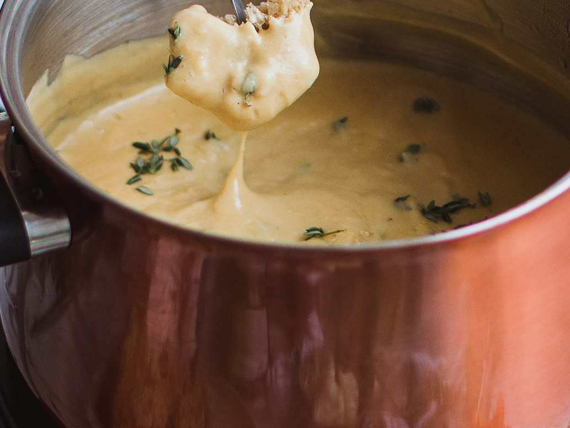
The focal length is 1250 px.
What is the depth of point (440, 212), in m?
0.344
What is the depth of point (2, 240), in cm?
25.7
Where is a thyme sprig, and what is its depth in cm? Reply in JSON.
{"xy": [156, 159], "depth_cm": 36.1}
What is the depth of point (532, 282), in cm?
25.0
